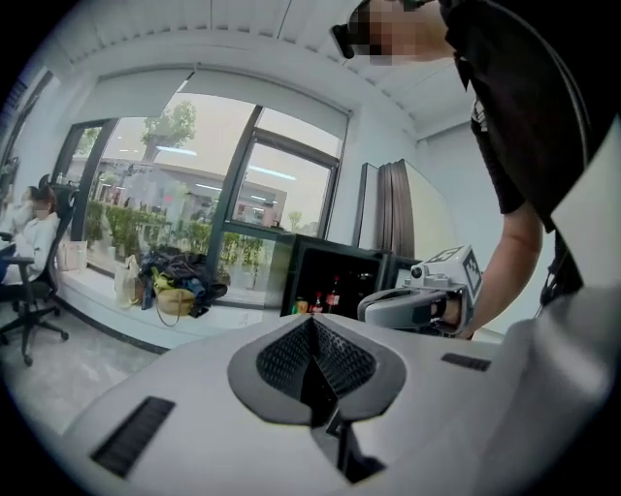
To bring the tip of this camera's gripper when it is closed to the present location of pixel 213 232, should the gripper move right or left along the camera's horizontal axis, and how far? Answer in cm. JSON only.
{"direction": "left", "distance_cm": 73.6}

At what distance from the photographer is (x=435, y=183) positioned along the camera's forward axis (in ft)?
4.263

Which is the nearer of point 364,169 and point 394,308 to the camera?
point 394,308

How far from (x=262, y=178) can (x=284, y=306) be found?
109.8 cm

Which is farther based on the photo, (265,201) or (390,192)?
(265,201)

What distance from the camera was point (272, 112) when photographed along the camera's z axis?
1.057 m

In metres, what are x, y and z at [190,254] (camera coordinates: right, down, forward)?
(-0.934, 0.075, 0.949)

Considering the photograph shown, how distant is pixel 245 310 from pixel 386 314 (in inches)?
49.05

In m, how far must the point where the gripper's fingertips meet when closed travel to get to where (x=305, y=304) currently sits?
0.524

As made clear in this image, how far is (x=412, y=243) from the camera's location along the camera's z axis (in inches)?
28.84

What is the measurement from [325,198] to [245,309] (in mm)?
1232

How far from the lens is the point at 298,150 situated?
118.6 cm

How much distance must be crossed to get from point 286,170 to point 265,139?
340 millimetres

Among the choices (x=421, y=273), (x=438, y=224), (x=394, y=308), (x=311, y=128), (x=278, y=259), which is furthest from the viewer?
(x=311, y=128)

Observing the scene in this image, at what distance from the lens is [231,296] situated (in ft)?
3.703

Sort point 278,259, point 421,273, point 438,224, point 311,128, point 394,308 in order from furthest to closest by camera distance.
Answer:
point 311,128
point 438,224
point 278,259
point 421,273
point 394,308

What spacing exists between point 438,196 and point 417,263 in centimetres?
107.9

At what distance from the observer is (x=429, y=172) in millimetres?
1364

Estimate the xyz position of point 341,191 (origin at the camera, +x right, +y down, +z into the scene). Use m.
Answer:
(0.270, -0.478, 1.242)

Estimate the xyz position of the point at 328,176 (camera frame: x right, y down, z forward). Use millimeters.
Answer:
(175, -671, 1355)

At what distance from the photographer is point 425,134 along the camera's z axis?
128.4 cm

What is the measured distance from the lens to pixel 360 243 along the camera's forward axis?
1017 mm

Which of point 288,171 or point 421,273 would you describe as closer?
point 421,273

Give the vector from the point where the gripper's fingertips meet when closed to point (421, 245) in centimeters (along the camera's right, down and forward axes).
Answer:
(66.7, -4.8, 65.6)

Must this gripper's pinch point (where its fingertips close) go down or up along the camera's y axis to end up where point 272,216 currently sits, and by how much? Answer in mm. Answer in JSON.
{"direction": "up", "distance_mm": 293}

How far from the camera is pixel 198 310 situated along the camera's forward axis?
0.813 meters

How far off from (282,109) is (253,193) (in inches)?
32.90
